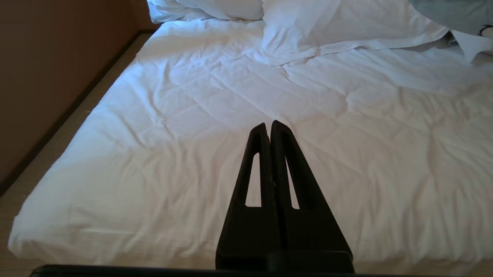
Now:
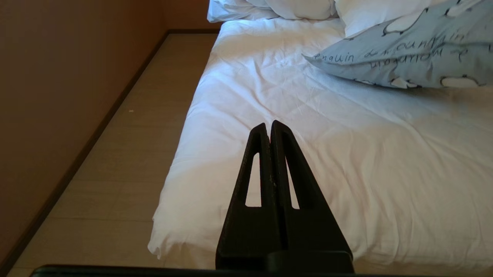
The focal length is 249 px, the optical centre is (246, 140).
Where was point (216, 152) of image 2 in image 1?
[89, 152]
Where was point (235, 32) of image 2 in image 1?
[164, 33]
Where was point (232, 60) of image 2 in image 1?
[147, 62]
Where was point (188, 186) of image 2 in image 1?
[51, 185]
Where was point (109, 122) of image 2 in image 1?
[66, 123]
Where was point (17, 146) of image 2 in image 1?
out of view
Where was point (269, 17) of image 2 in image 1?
[203, 17]
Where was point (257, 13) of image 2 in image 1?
[191, 14]
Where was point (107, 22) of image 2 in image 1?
[61, 24]
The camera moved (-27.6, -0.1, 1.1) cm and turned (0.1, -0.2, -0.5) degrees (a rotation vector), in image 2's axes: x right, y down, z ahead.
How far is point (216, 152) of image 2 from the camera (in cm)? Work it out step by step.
Same point in image 1: (89, 152)
Lens distortion: small
Without the rotation = (89, 152) rotated by (-0.1, 0.2, 0.5) degrees = (90, 151)
Shift in x = 90 - 216 = -126 px
Pixels from centre = 90 - 246 = -156 px
Depth = (focal length × move right - pixels from centre × move ahead) / shift = (249 × (-27.6) - (-156) × 1.1) / (-126) = (-6872.4 - (-171.6)) / (-126) = -6700.8 / (-126) = 53.2 cm
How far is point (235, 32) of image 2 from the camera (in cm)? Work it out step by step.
Same point in image 1: (164, 33)
Lens distortion: small
Without the rotation = (164, 33) rotated by (-0.1, 0.2, 0.5) degrees = (166, 33)
Shift in x = 166 - 235 = -69 px
Pixels from centre = 166 - 246 = -80 px
Depth = (focal length × move right - pixels from centre × move ahead) / shift = (249 × (-27.6) - (-80) × 1.1) / (-69) = (-6872.4 - (-88)) / (-69) = -6784.4 / (-69) = 98.3 cm
